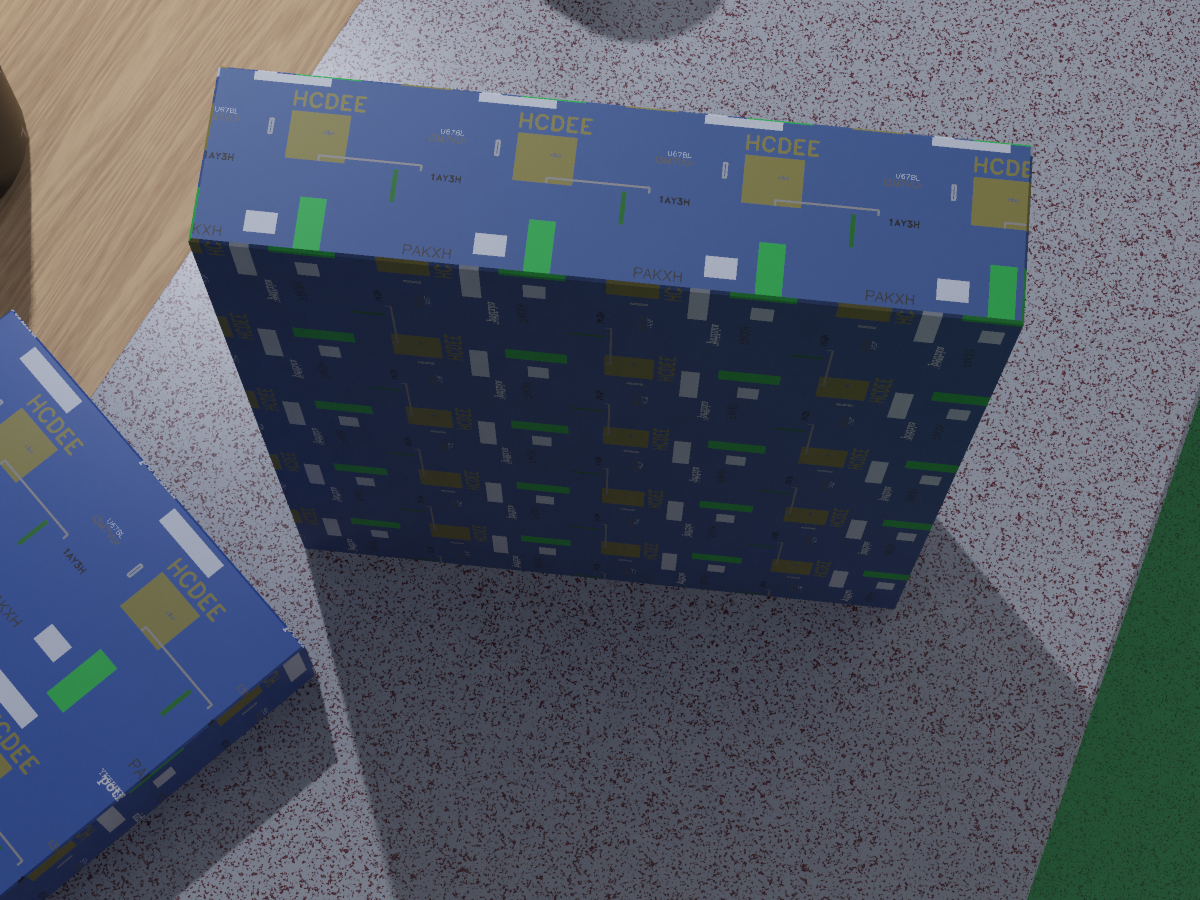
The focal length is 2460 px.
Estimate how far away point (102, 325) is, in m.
0.946
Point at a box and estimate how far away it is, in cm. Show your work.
Location: (608, 328)
Endpoints: (212, 304), (998, 380)
Size in the image = √((998 − 212)² + (380 − 304)²) = 790 px
Physical size ≈ 22.0 cm
Distance from the camera = focal length × physical size ÷ size in the image = 2460 × 22.0 ÷ 790 = 68.5 cm
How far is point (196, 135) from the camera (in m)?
0.973
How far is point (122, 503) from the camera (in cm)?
88.0
